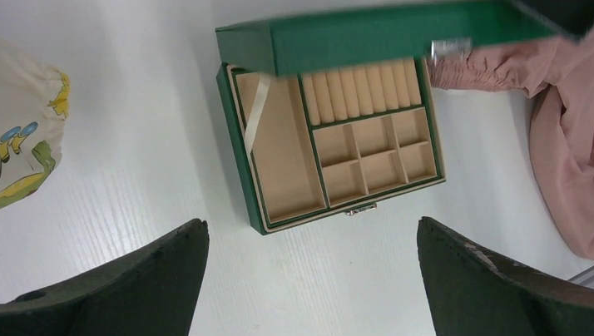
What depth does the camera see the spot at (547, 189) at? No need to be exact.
0.52 m.

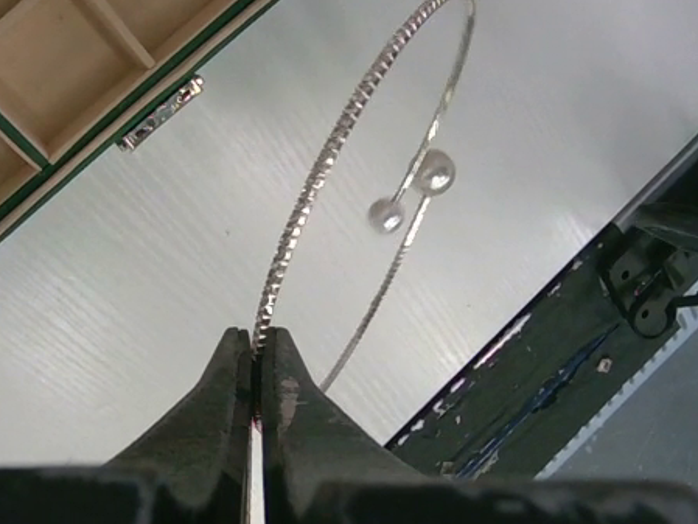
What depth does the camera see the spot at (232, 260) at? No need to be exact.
0.32 m.

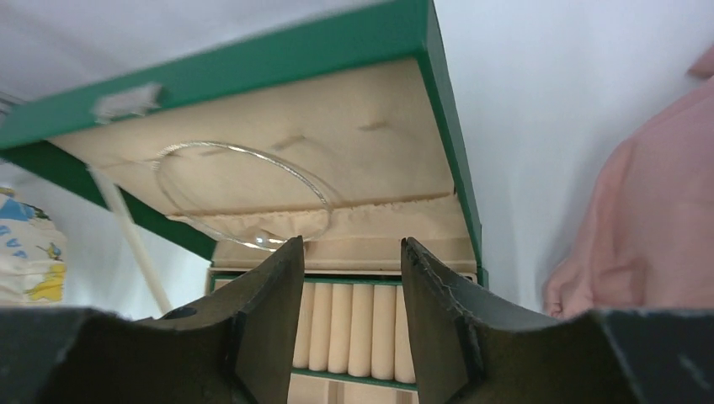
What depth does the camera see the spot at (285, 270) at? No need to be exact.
0.11 m.

